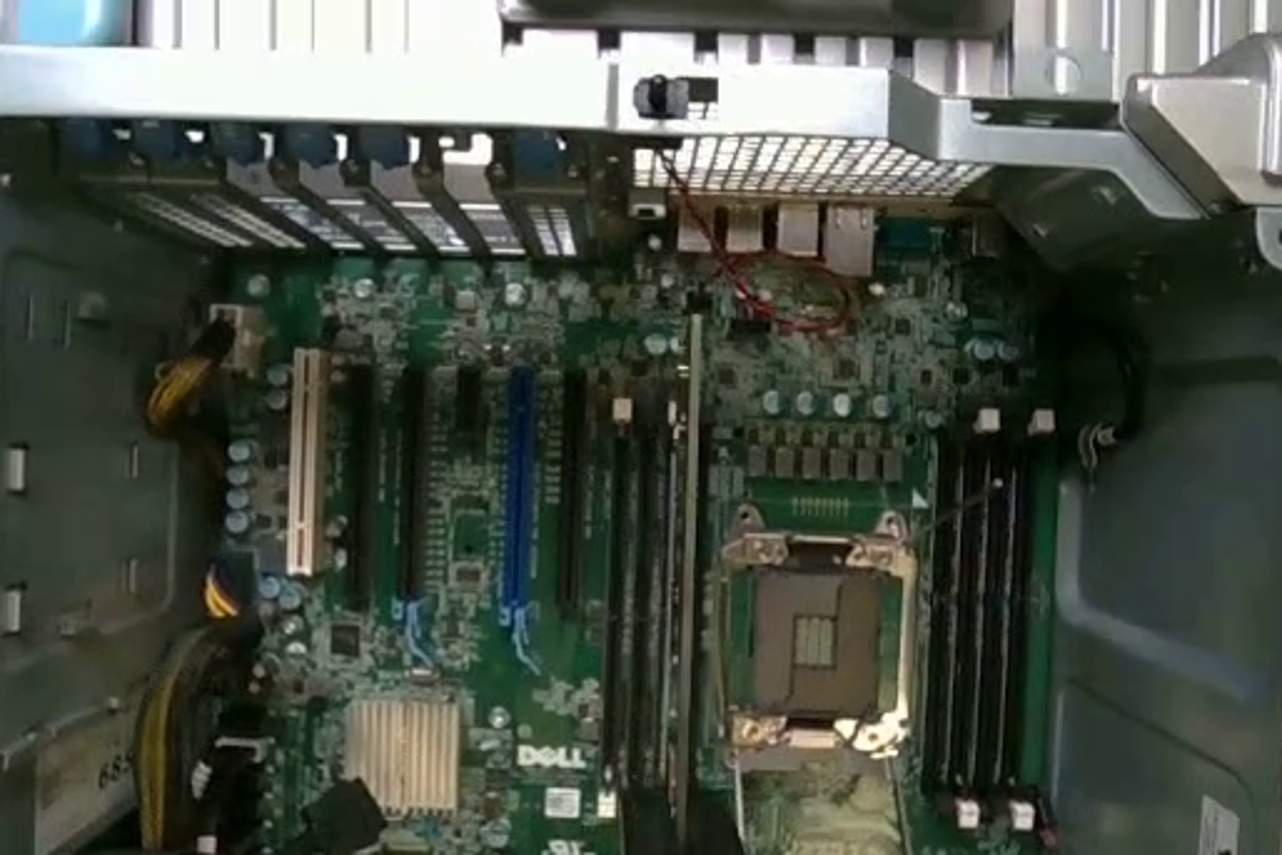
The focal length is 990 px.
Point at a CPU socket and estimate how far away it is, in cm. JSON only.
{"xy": [811, 606], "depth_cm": 37.9}
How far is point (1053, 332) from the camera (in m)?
0.377
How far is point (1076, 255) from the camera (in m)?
0.309
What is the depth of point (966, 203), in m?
0.345
